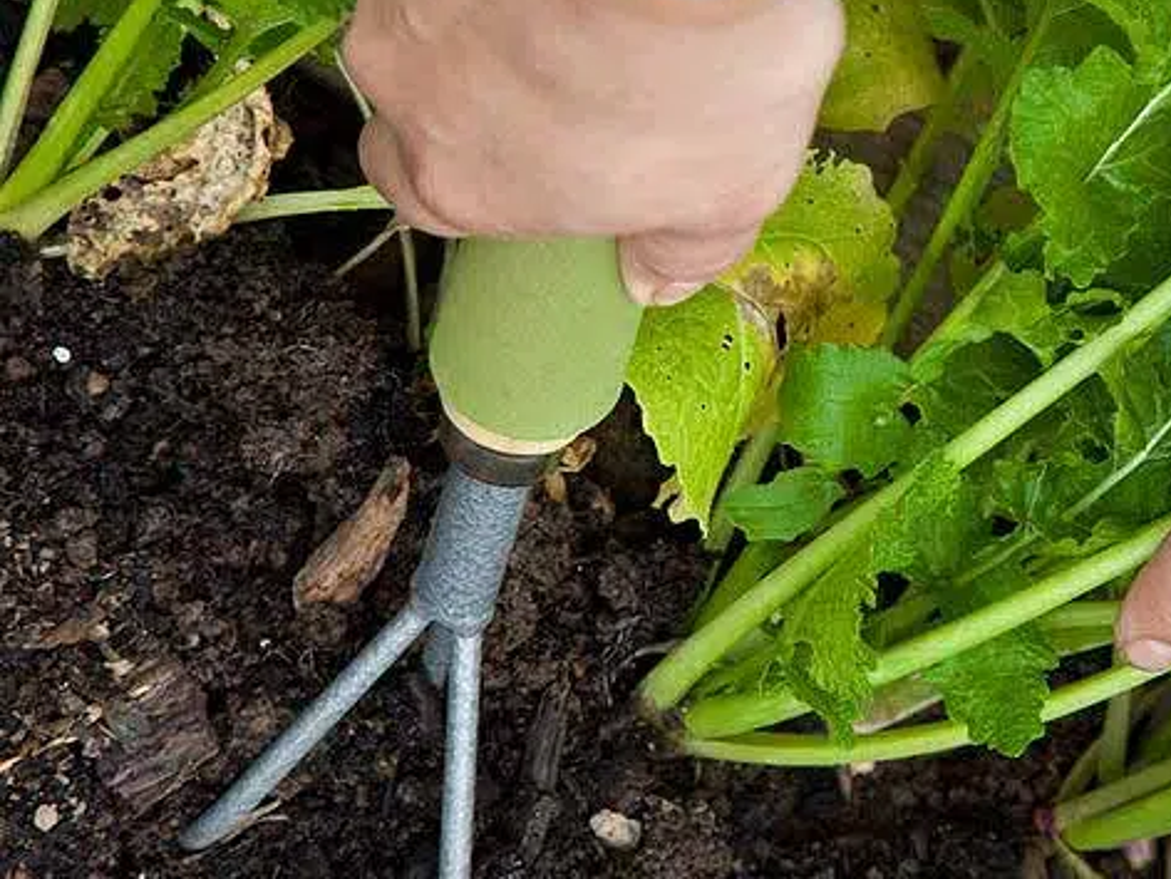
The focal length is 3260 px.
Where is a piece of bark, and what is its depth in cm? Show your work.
Location: (358, 542)
Edges: (301, 609), (410, 465)
Span in pixels = √((410 - 301)² + (609 - 465)²) = 181 px
True span ≈ 4.2 cm
Depth = focal length × true span / span in pixels = 3260 × 4.2 / 181 = 75.6 cm
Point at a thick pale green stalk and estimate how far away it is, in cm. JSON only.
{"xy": [1001, 423], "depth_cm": 71.6}
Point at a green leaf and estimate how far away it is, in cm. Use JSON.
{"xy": [1152, 105], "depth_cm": 69.1}
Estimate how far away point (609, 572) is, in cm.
80.7
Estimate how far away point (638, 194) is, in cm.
55.0
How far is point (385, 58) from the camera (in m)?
0.566
